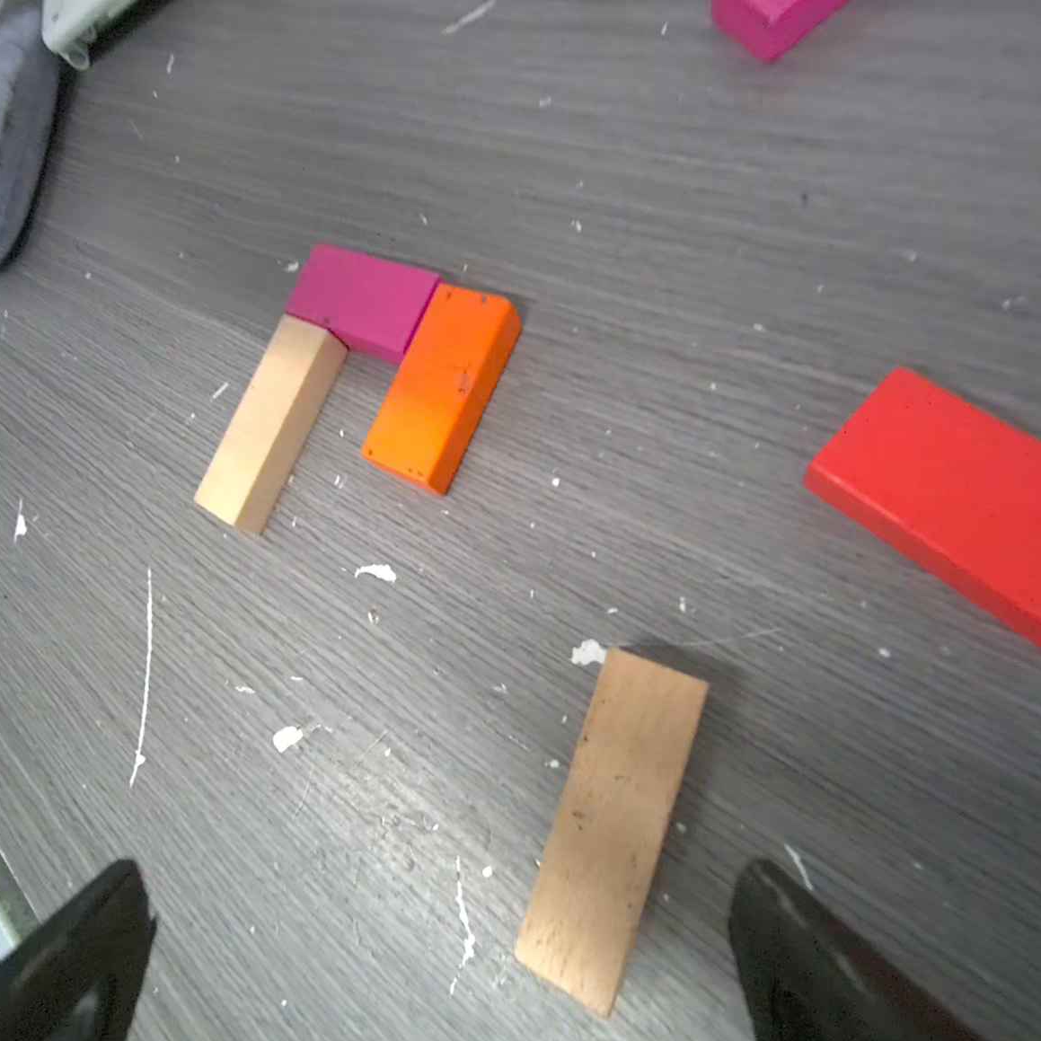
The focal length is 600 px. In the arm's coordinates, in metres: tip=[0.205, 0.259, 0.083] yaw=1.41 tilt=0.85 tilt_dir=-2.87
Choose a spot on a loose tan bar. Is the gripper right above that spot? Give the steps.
Loose tan bar: pixel (615, 833)
Going straight down, the gripper lands at: (560, 834)
Error right in the image ≈ 0.013 m
Error up in the image ≈ 0.001 m
Image right, in the arm's axes = (cos(yaw), sin(yaw)) = (cos(1.41), sin(1.41)) = (0.160, 0.987)
Image up, in the arm's axes = (-sin(yaw), cos(yaw)) = (-0.987, 0.160)
Move = error right · image right + error up · image up = 0.013 · (0.160, 0.987) + 0.001 · (-0.987, 0.160) = (0.001, 0.013) m
Target = tip + move = (0.205, 0.259) + (0.001, 0.013) = (0.206, 0.272) m
Distance to move = √(0.001² + 0.013²) = 0.013 m
Lined up (within 0.02 m)? 0.013 < 0.02, so yes
